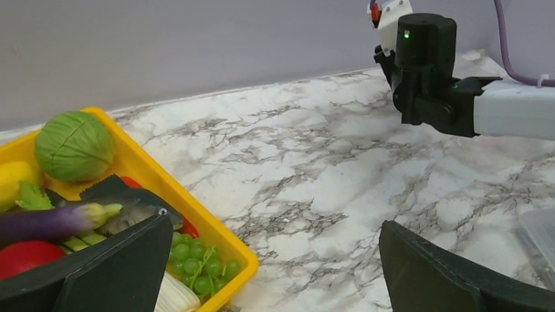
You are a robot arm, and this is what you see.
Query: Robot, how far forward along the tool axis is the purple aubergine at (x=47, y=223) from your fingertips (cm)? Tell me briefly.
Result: Close to 14.3 cm.
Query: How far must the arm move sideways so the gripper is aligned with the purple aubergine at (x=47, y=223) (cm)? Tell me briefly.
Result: 26.6 cm left, roughly.
